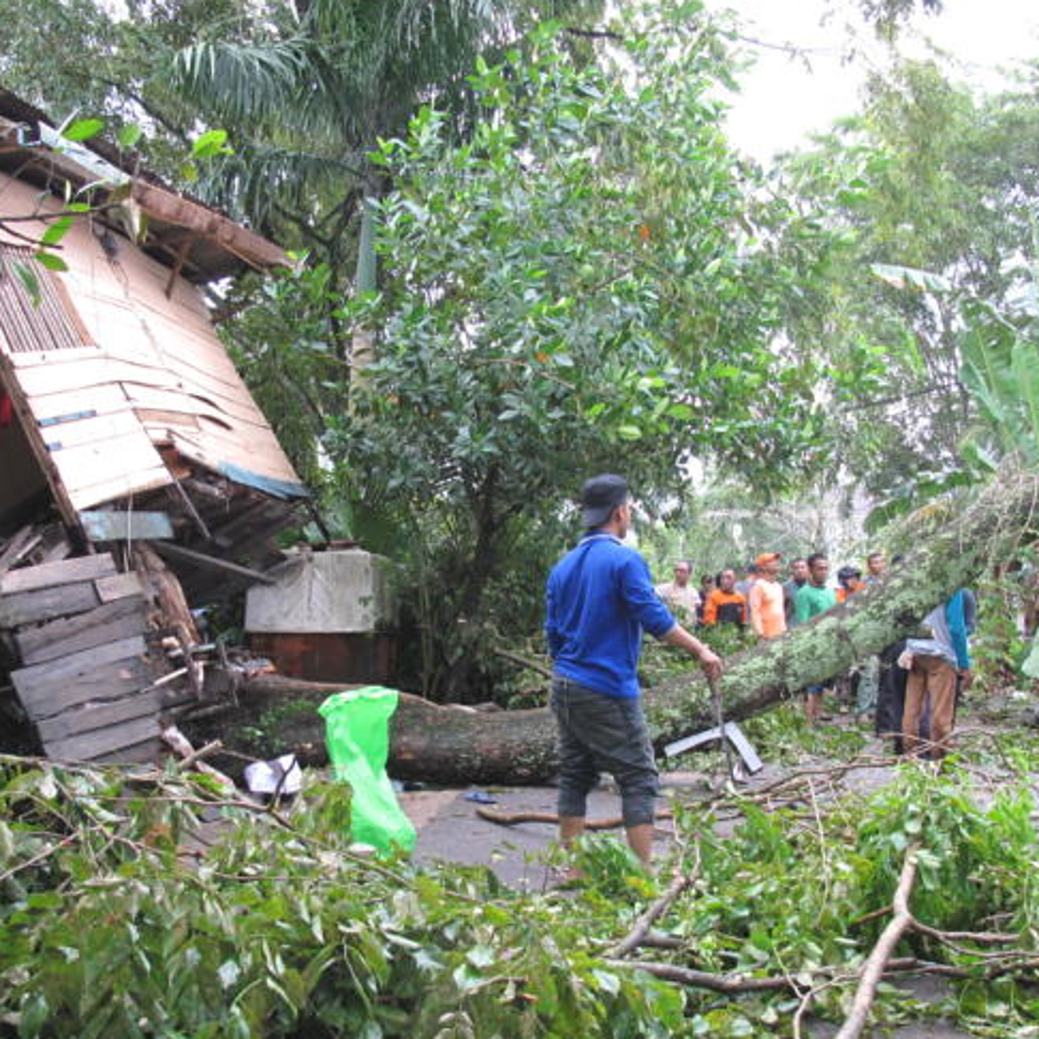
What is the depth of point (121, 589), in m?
8.44
